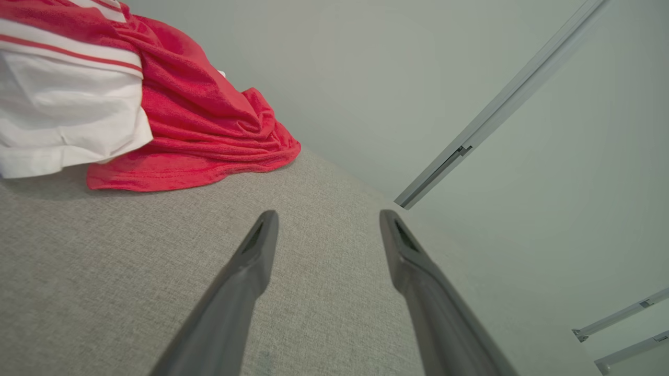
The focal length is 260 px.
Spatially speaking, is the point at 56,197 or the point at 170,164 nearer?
the point at 56,197

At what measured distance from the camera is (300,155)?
342mm

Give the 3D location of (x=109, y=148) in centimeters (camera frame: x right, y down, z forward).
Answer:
(-14.5, -2.2, 16.2)

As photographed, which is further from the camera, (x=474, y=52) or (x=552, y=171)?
(x=552, y=171)

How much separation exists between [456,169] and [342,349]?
1.768 ft

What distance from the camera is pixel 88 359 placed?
0.114 metres

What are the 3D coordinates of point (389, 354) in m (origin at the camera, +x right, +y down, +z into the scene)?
(0.046, 0.138, 0.200)

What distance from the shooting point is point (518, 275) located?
73.5 centimetres

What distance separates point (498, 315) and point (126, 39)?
0.487 metres

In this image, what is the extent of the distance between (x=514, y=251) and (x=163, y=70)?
2.847 ft

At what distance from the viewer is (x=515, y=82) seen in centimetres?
49.7

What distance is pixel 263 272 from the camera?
83 mm

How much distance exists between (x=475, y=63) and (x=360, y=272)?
47.2cm

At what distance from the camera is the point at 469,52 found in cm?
47.5

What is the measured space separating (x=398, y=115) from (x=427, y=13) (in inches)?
7.58

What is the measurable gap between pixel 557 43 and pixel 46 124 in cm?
69.1

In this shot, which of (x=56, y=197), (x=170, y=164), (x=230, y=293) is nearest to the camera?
(x=230, y=293)

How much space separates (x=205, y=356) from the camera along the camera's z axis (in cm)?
5.3

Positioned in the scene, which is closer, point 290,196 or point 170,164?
point 170,164

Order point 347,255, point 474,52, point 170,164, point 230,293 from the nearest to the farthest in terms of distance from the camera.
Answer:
point 230,293 < point 170,164 < point 347,255 < point 474,52

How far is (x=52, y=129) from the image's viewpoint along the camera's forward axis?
0.149 m

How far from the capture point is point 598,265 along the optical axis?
687 mm

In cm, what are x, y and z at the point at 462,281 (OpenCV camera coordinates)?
(17.6, 13.4, 33.8)
